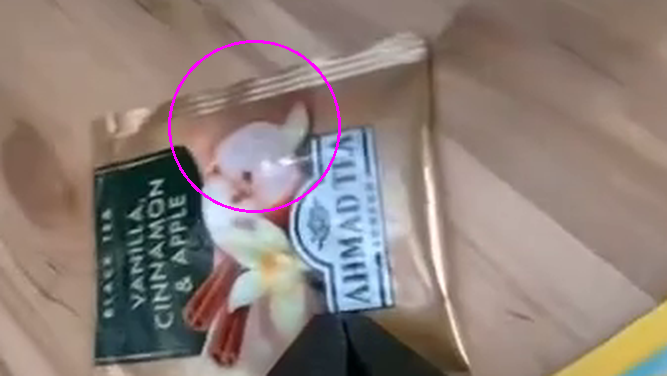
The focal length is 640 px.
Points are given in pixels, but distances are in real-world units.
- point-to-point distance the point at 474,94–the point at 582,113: 0.018 meters
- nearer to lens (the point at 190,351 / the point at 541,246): The point at 541,246
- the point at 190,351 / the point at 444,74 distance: 0.073 meters
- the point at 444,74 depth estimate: 0.118 meters
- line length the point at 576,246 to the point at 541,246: 0.005 meters
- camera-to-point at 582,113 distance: 0.109 meters
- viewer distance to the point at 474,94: 0.115 meters
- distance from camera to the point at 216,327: 0.126 meters
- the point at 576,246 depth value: 0.105 meters
